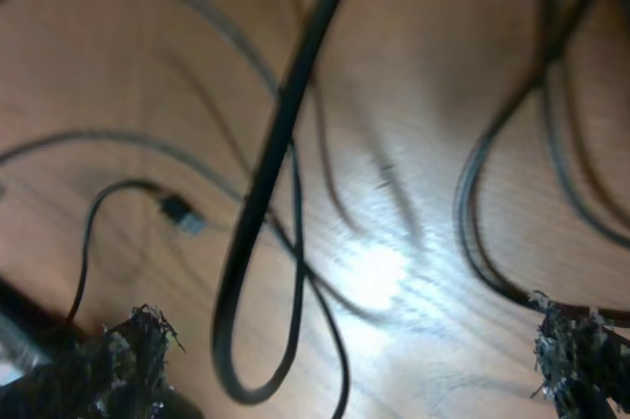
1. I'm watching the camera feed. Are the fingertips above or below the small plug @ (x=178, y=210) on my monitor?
below
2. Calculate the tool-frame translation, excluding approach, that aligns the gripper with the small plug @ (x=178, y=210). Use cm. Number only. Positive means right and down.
(-11.6, 4.1)
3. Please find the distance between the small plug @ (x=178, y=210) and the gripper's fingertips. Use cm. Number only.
20.7
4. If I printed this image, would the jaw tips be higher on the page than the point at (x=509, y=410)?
yes
